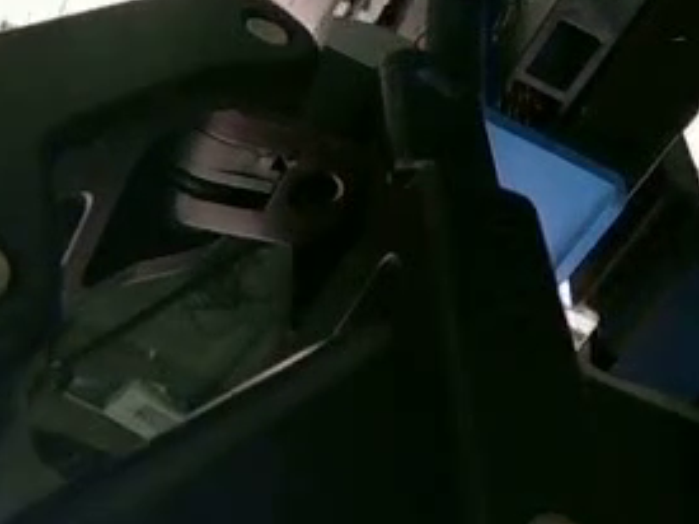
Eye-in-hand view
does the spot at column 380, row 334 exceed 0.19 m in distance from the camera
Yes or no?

no

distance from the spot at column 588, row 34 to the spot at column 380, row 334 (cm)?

Somewhere around 5.6 cm.

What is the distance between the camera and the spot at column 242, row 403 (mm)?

The depth is 78 mm.

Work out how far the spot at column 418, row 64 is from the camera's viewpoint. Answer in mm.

I'd estimate 117 mm.

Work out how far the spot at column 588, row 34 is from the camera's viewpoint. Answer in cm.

I'd say 12.4 cm.

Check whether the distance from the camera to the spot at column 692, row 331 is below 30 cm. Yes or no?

yes

